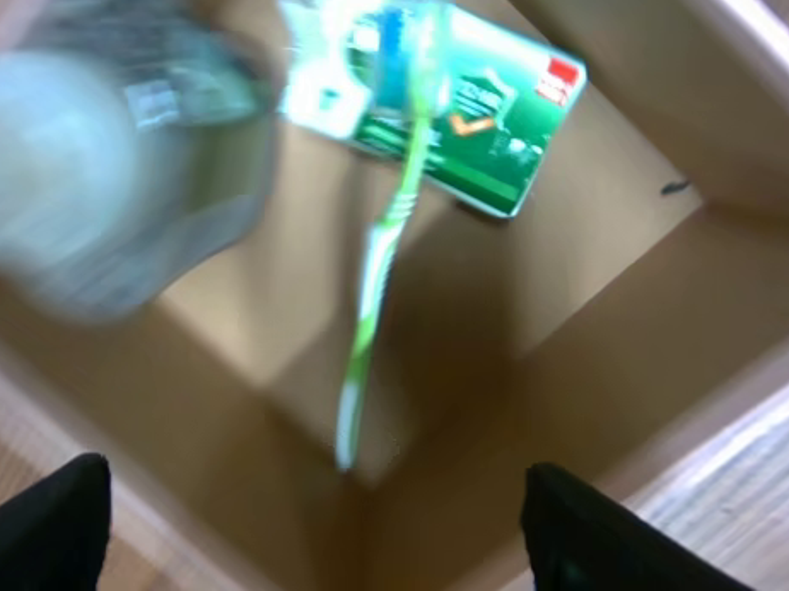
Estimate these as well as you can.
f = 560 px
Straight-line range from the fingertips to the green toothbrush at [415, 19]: 14.7 cm.
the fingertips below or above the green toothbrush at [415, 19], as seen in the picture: Below.
